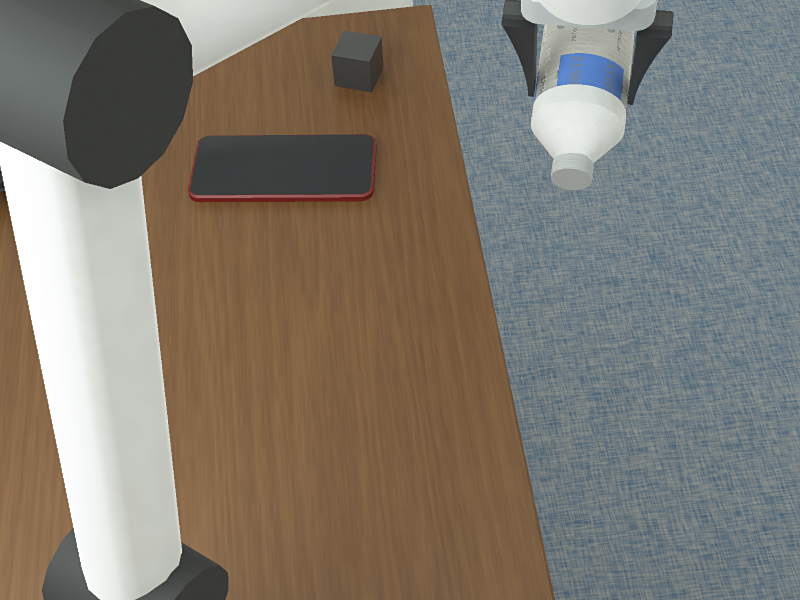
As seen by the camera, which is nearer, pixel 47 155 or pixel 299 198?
pixel 47 155

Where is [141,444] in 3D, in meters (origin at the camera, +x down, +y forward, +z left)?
(0.062, 0.533, 0.111)

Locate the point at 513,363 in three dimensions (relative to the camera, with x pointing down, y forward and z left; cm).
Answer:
(9.4, 182.6, -16.8)

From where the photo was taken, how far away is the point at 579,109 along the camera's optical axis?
0.890m

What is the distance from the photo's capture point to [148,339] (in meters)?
0.503

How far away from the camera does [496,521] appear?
0.821 metres

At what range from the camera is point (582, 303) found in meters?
1.892

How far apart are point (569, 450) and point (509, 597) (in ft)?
3.133

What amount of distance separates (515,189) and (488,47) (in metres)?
0.368

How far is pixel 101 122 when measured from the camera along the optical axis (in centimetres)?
40.5

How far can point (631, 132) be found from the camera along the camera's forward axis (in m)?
2.124

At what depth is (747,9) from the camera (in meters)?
2.320

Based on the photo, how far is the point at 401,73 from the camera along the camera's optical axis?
43.77 inches

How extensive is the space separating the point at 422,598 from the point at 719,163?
1.443m

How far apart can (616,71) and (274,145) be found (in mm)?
302

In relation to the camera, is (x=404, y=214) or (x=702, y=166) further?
(x=702, y=166)

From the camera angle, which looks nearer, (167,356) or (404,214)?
(167,356)
